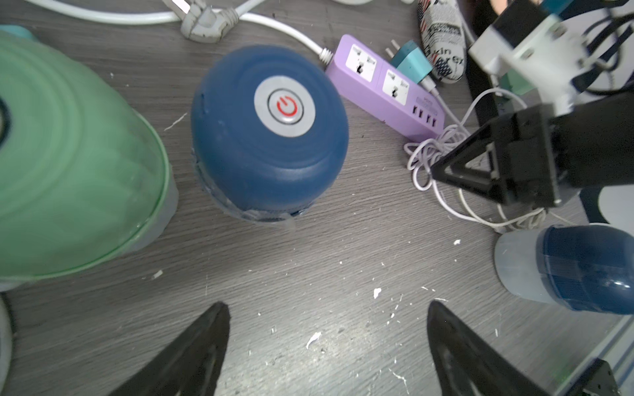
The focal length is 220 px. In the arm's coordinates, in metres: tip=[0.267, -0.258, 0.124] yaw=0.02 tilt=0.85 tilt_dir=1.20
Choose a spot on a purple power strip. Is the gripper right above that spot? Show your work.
Purple power strip: pixel (368, 81)
Where the gripper would land: (273, 289)
Error right in the picture: about 0.084 m
Error up in the picture: about 0.198 m
Picture right, in the arm's axes = (cos(yaw), sin(yaw)) = (cos(0.02), sin(0.02)) = (1.000, 0.020)
Picture up, in the arm's axes = (-sin(yaw), cos(yaw)) = (-0.020, 1.000)
Move = error right * picture right + error up * picture up = 0.084 * (1.000, 0.020) + 0.198 * (-0.020, 1.000) = (0.080, 0.200) m
Target = tip + move = (0.267, -0.258) + (0.080, 0.200) = (0.347, -0.058) m
Distance to move = sqrt(0.080^2 + 0.200^2) = 0.215 m
Lined up (within 0.02 m)? 0.215 >= 0.02, so no
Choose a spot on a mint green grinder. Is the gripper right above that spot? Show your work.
Mint green grinder: pixel (89, 193)
Where the gripper would land: (273, 289)
Error right in the picture: about -0.090 m
Error up in the picture: about 0.044 m
Picture right, in the arm's axes = (cos(yaw), sin(yaw)) = (cos(0.02), sin(0.02)) = (1.000, 0.020)
Picture up, in the arm's axes = (-sin(yaw), cos(yaw)) = (-0.020, 1.000)
Move = error right * picture right + error up * picture up = -0.090 * (1.000, 0.020) + 0.044 * (-0.020, 1.000) = (-0.091, 0.042) m
Target = tip + move = (0.267, -0.258) + (-0.091, 0.042) = (0.176, -0.216) m
Distance to move = sqrt((-0.091)^2 + 0.042^2) = 0.100 m
Lined up (within 0.02 m)? 0.100 >= 0.02, so no
